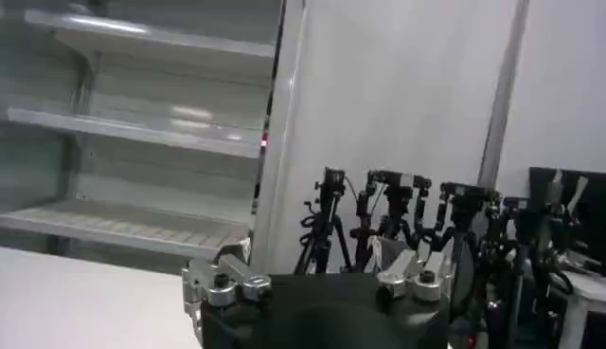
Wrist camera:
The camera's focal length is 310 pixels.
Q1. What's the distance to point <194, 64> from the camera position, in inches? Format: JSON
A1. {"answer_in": 53.8}

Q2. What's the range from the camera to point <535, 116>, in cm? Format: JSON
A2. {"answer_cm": 160.1}

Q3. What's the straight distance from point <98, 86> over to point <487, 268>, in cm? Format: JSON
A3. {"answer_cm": 182.1}

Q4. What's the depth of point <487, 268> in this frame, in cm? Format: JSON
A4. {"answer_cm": 116.5}

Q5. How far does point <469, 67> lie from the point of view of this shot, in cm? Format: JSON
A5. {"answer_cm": 157.6}

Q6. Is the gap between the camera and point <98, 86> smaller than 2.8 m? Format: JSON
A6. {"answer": true}

